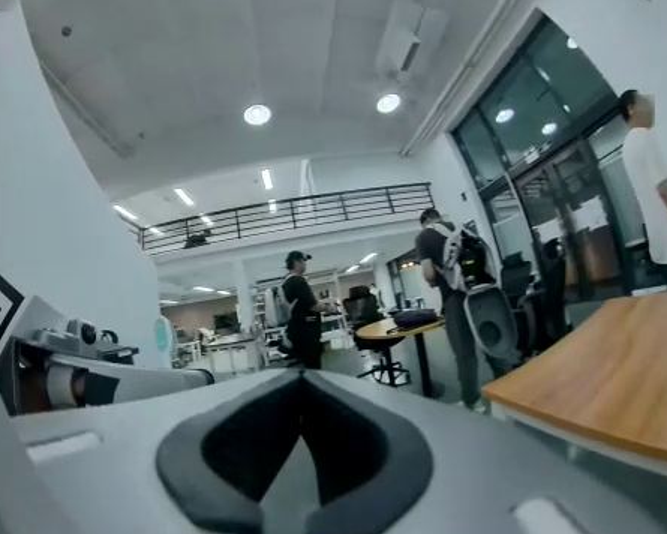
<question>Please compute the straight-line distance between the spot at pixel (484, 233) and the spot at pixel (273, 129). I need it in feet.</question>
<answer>19.5 ft</answer>
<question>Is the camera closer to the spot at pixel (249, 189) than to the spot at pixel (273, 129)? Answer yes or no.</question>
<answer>No</answer>
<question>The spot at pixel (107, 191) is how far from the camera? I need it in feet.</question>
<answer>15.1 ft</answer>
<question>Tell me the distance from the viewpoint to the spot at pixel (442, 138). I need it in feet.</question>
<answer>17.1 ft</answer>
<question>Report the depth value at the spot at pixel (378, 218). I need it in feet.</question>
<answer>17.7 ft</answer>
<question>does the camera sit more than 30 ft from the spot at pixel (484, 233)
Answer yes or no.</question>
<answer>No</answer>
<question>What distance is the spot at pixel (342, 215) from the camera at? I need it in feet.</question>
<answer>18.6 ft</answer>
